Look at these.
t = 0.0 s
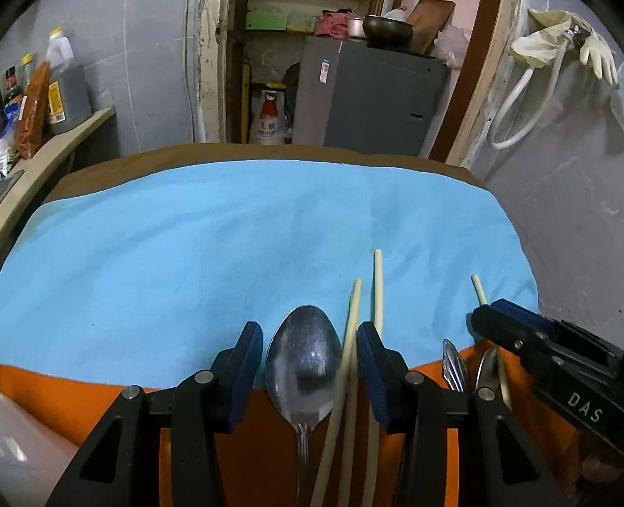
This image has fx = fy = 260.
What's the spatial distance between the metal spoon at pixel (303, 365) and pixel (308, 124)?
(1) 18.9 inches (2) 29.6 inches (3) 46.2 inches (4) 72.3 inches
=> 3
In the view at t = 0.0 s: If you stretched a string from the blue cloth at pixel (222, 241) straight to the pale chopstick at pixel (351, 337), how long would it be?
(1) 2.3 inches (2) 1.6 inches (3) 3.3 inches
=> 3
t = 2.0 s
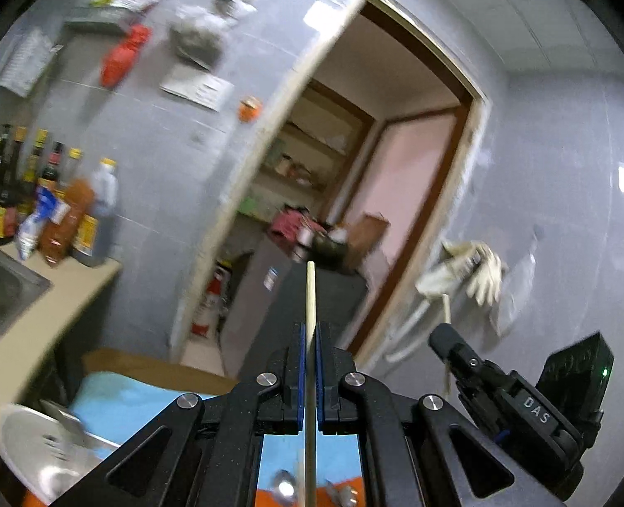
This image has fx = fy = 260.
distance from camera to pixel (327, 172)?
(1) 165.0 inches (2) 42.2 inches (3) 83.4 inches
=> 3
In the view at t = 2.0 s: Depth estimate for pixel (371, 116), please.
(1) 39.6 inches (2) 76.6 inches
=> 2
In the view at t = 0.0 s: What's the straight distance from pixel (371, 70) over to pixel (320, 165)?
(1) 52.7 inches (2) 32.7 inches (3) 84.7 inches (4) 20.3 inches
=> 2
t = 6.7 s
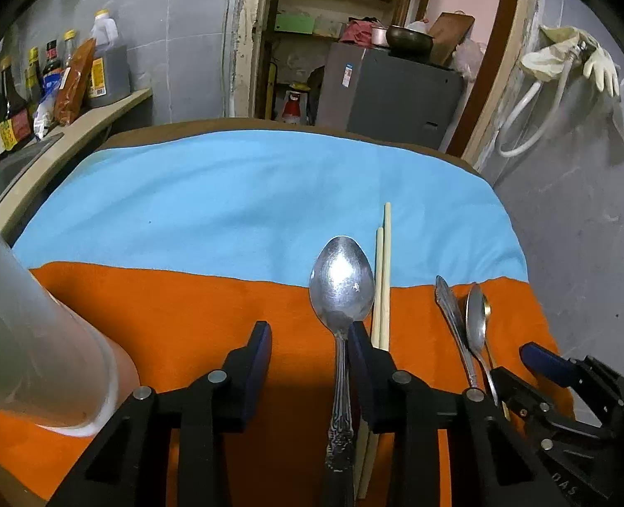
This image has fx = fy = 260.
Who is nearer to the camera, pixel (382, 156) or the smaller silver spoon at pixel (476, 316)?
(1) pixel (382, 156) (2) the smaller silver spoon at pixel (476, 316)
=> 2
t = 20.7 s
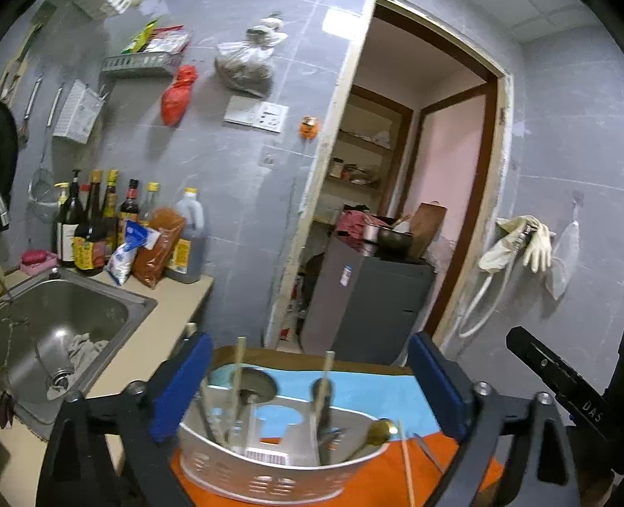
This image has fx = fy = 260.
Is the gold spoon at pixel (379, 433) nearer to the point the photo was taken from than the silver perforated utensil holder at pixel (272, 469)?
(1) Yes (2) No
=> 2
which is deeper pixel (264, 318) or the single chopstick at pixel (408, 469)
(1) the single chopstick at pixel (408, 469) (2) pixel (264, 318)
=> 2
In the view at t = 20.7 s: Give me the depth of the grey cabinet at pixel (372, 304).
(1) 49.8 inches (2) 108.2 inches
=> 1
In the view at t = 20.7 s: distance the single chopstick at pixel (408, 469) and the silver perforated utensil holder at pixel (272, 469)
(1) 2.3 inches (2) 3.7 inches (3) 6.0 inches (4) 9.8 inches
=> 4
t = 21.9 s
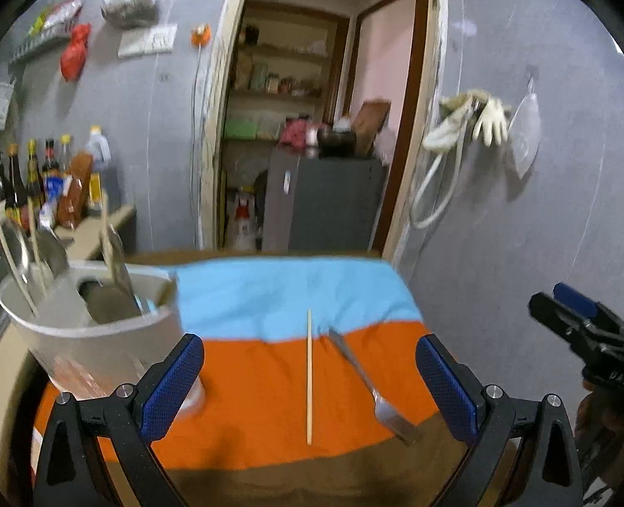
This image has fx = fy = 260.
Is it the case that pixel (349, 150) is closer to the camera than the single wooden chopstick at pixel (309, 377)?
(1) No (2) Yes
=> 1
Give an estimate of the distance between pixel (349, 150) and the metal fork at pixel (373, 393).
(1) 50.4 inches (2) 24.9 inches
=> 1
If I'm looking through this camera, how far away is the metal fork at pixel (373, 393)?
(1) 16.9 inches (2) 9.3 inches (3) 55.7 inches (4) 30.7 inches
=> 2
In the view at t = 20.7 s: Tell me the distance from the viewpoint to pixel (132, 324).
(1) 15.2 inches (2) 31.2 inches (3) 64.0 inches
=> 1
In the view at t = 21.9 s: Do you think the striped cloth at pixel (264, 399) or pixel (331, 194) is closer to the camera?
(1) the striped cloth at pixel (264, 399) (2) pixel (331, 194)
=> 1
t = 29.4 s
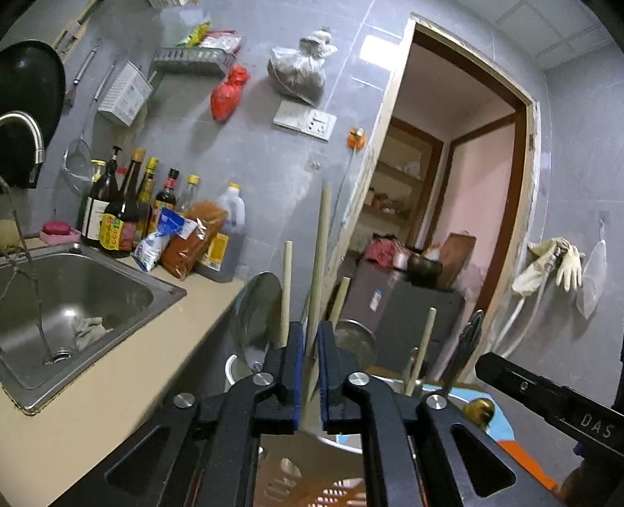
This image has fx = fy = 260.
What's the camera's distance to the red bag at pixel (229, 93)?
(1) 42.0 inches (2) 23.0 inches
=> 2
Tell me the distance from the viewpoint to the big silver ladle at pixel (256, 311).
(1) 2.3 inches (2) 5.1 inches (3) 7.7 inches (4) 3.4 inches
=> 2
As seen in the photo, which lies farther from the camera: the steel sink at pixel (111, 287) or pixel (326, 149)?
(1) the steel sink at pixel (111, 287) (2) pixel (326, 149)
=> 2
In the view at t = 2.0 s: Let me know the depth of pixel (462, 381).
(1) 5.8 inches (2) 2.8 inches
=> 1
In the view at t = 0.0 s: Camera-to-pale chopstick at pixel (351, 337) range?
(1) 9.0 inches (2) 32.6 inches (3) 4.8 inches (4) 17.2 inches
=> 3
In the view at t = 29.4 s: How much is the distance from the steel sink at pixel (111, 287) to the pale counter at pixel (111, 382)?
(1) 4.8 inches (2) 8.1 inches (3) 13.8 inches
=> 3
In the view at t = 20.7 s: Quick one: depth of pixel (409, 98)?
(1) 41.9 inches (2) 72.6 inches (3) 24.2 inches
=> 2
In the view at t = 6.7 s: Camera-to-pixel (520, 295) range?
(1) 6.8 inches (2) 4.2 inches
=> 1
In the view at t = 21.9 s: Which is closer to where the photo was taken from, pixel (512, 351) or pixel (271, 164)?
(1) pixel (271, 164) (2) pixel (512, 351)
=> 2
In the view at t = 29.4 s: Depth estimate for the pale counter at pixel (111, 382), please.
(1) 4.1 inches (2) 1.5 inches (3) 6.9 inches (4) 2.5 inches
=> 3
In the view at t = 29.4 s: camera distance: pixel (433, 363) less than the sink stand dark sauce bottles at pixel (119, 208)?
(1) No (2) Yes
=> 1
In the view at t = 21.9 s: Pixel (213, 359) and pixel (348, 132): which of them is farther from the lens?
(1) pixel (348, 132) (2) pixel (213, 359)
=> 1
